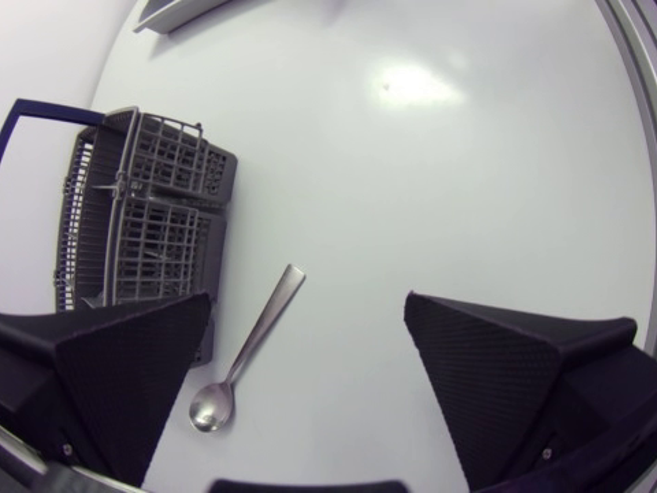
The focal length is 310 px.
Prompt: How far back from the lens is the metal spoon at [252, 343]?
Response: 256 mm

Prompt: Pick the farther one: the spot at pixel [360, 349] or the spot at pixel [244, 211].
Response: the spot at pixel [244, 211]

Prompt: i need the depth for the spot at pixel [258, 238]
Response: 262 mm

